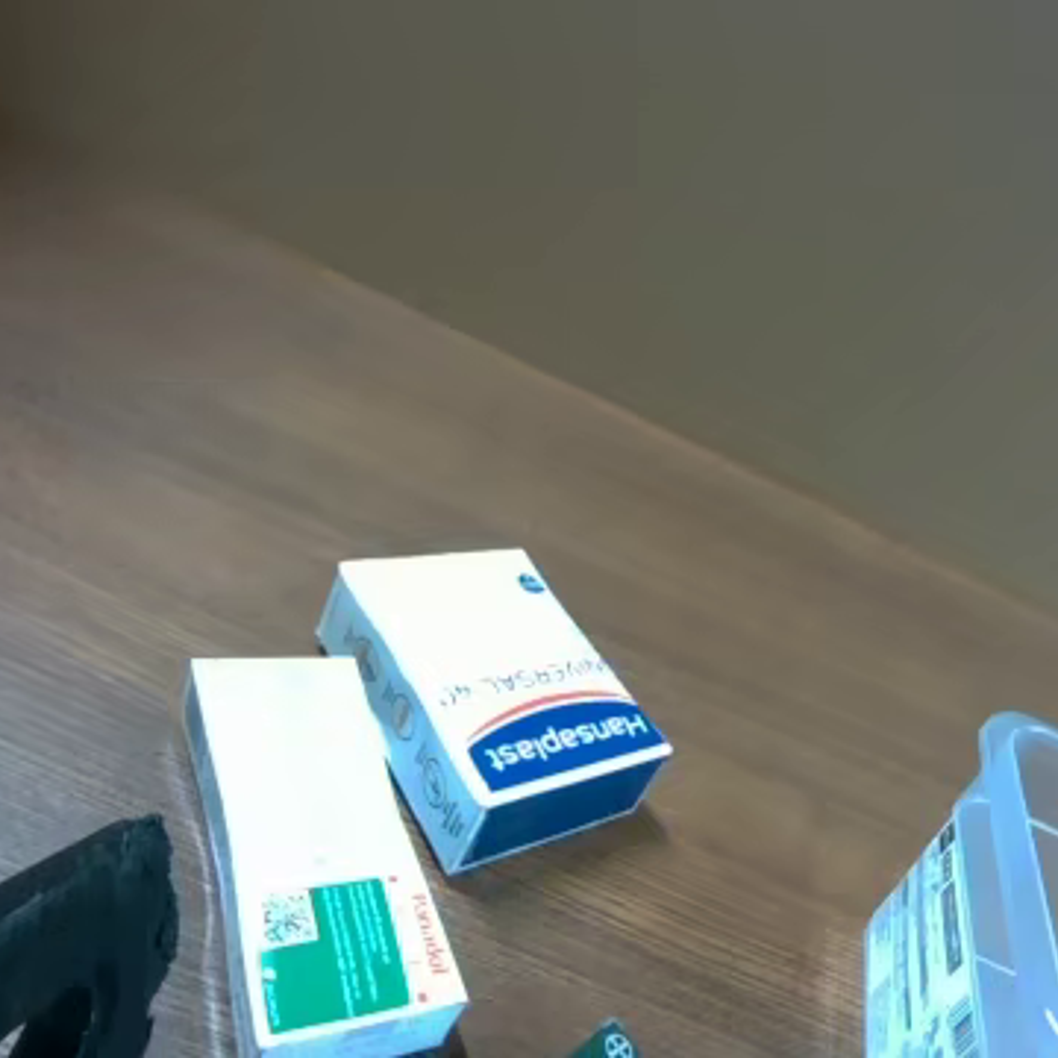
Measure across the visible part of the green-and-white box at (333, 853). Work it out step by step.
Real span ≈ 4.9 cm
Opposite edges: (215, 872), (410, 841)
Span in the image = √((410 − 215)² + (872 − 841)²) = 197 px
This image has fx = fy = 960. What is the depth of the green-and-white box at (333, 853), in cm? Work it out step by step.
Distance from the camera = focal length × real span / span in the image = 960 × 4.9 / 197 = 23.9 cm
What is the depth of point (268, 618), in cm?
35.2
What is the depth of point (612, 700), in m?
0.32
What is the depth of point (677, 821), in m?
0.35
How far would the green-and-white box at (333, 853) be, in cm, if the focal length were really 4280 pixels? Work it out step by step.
Distance from the camera = focal length × real span / span in the image = 4280 × 4.9 / 197 = 106.5 cm
